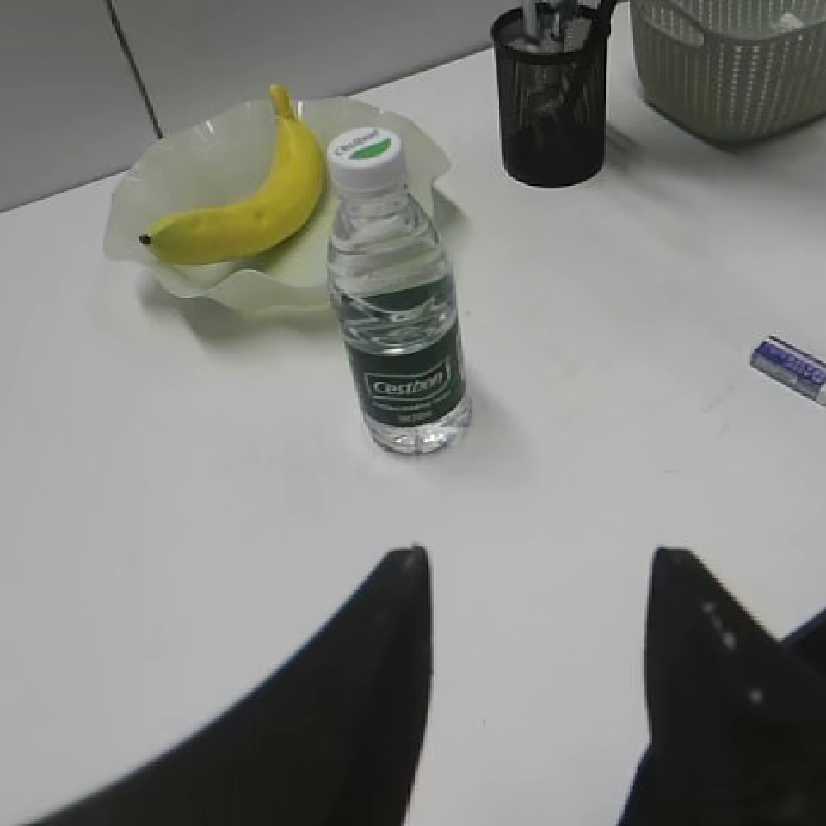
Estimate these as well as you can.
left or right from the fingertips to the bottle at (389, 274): left
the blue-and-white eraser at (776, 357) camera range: 476 millimetres
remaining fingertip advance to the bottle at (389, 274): 262 millimetres
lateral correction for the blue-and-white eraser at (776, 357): right
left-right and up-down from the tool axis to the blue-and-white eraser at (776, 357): right 140 millimetres / down 83 millimetres
